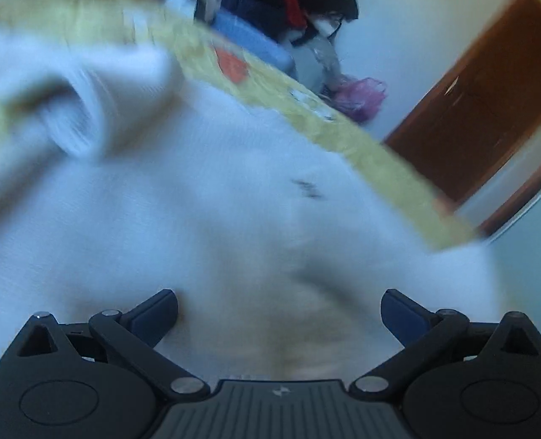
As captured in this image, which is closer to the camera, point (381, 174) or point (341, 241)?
point (341, 241)

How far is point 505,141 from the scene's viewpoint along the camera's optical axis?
78.08 inches

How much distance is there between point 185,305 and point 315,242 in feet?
0.45

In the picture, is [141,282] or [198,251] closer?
[141,282]

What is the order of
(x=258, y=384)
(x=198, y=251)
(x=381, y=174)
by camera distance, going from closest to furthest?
(x=258, y=384)
(x=198, y=251)
(x=381, y=174)

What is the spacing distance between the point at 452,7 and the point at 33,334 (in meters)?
2.53

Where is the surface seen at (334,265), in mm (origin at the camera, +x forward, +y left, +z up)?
(254, -52, -38)

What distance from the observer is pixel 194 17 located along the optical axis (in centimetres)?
58.1

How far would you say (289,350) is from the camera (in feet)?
0.58

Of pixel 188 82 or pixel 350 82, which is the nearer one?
pixel 188 82

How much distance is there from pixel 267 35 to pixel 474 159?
1.88 metres

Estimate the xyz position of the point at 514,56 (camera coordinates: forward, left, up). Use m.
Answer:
(1.585, -1.801, 1.218)

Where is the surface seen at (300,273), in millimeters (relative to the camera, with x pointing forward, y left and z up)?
(227, -22, -39)

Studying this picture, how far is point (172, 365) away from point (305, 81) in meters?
1.75

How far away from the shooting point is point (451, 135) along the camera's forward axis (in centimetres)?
209.0

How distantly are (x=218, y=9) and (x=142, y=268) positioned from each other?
2.590 ft

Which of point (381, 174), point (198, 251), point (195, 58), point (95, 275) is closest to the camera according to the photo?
point (95, 275)

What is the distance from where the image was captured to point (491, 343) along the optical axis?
0.219 ft

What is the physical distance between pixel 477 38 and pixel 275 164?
2356 mm

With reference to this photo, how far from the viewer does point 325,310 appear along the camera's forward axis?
216 millimetres

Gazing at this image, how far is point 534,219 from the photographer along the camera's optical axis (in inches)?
41.23

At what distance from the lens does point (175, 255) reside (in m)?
0.17

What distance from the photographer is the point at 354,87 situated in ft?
6.02
